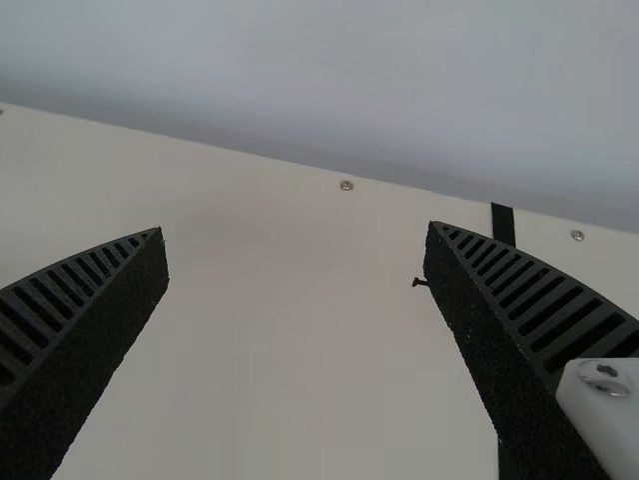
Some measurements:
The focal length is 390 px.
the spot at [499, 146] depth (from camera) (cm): 44
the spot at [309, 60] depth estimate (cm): 41
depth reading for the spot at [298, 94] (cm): 44
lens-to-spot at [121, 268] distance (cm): 10
